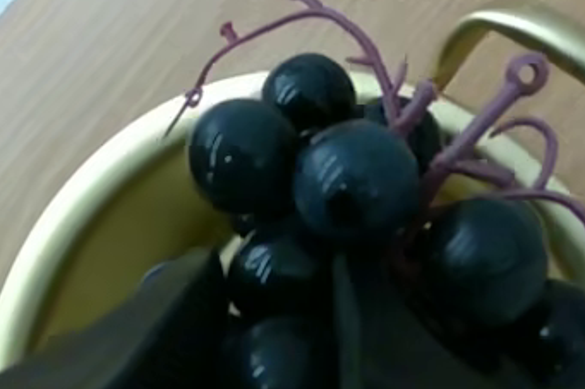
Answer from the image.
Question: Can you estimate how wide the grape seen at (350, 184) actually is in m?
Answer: Best guess: 0.021 m.

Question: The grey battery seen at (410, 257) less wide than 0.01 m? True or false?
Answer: This photo doesn't show any grey battery.

